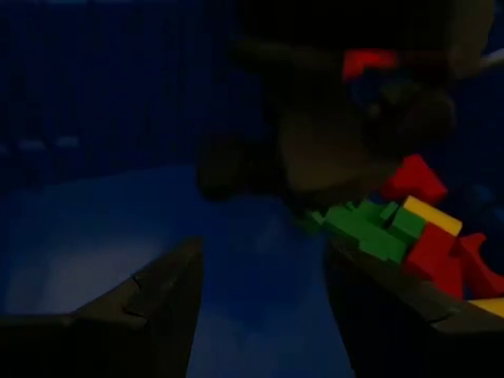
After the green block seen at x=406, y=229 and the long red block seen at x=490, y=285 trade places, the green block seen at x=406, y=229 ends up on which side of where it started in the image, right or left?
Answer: right
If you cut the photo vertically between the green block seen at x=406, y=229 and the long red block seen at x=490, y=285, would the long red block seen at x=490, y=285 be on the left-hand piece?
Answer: no
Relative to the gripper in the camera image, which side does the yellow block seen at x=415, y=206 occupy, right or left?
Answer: right
